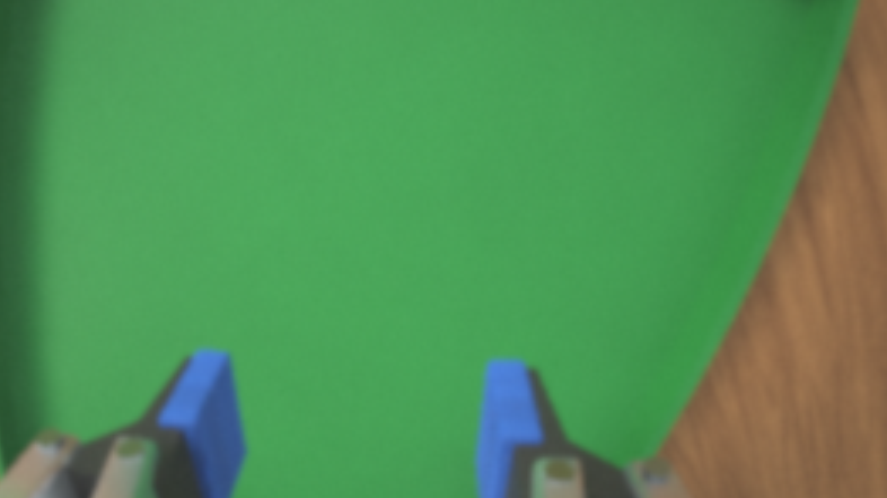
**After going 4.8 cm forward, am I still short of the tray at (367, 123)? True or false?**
true

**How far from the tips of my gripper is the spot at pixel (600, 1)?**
approx. 13.9 cm

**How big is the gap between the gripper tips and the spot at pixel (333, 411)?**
approx. 11.8 cm

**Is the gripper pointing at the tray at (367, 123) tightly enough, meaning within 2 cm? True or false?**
false

